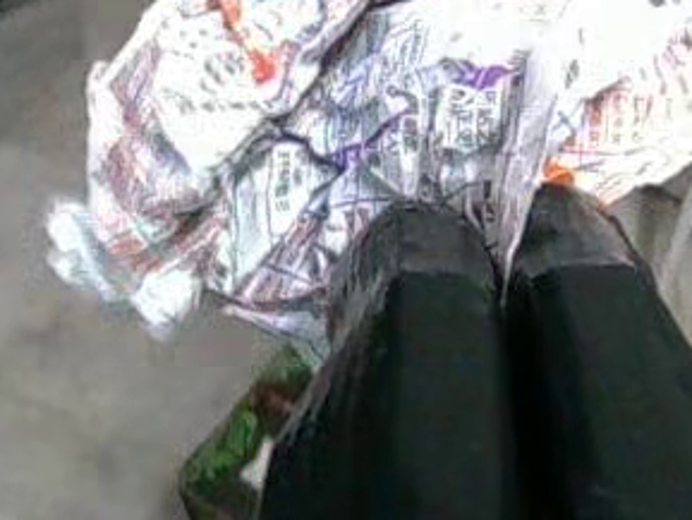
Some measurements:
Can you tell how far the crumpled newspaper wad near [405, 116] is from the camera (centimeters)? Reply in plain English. From the viewpoint of this photo, the crumpled newspaper wad near [405, 116] is 10.5 cm away.
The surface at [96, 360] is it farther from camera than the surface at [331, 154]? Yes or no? Yes
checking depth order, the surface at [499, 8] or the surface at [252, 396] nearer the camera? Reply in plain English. Out of the surface at [499, 8] and the surface at [252, 396], closest to the camera is the surface at [499, 8].
